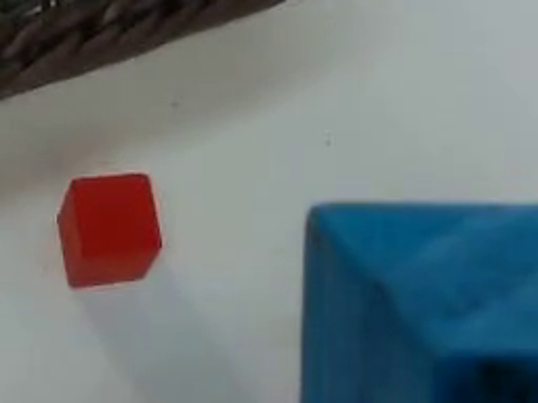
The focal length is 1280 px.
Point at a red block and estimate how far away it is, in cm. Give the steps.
Position in the image: (108, 215)
Edges: (102, 178), (116, 282)
Apparent size = √((116 − 102)² + (282 − 178)²) = 105 px
Actual size ≈ 3.7 cm
Distance from the camera = focal length × actual size ÷ apparent size = 1280 × 3.7 ÷ 105 = 45.1 cm
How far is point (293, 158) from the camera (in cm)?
48.6
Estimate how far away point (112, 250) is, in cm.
42.3
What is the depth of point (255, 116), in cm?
49.0
